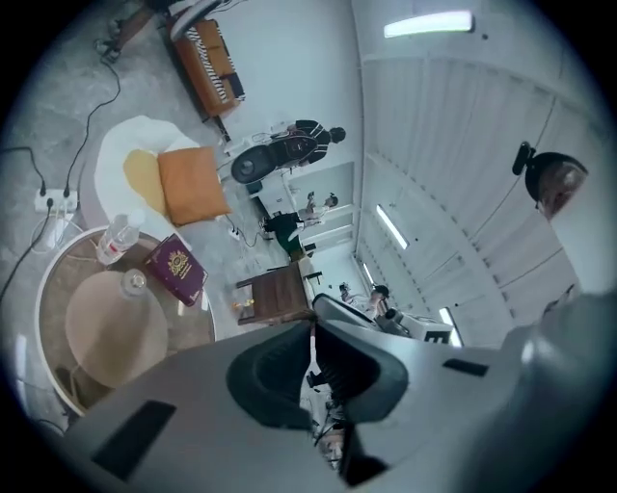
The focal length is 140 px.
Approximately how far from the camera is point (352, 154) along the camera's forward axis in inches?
118.91

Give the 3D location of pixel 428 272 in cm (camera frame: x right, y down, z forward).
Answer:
(235.3, 49.6, 240.4)

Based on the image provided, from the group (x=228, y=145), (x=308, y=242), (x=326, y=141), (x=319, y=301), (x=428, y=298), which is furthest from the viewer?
(x=308, y=242)

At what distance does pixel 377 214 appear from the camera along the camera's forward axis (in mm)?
3762

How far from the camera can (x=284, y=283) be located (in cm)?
141.7

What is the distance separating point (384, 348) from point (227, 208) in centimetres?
110.8

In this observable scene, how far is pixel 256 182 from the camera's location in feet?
8.933

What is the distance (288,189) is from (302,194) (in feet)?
2.599

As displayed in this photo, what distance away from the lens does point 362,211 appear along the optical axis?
450.9 centimetres

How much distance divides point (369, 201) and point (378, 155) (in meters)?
1.431

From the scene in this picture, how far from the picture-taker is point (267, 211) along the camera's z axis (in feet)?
10.625

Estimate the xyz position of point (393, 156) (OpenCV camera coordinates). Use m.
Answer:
(1.606, -1.765, 2.294)

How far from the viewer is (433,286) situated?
2325 millimetres

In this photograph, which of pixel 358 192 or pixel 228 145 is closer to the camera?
pixel 228 145

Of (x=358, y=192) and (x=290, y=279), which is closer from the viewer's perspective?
(x=290, y=279)

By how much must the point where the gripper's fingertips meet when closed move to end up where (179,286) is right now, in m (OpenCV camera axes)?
(-0.453, 0.078, 0.281)

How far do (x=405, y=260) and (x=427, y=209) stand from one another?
165.4 cm

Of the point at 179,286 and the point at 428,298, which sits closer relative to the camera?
the point at 179,286

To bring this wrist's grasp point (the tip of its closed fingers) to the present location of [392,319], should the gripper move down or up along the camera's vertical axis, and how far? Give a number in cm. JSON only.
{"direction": "down", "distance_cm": 6.0}

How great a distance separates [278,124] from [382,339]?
320.8 cm

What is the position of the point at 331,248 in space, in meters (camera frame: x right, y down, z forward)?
(0.765, 0.030, 5.215)

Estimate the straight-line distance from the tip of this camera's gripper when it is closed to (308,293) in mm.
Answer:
1388

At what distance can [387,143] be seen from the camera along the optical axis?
2296 millimetres

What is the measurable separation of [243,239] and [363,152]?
3.262 metres

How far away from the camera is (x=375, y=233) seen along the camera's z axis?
4.278 m

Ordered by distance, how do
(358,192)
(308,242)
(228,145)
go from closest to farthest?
(228,145)
(358,192)
(308,242)

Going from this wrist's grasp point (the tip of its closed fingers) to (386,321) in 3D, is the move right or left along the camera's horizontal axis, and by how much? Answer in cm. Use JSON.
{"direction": "right", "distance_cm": 11.5}
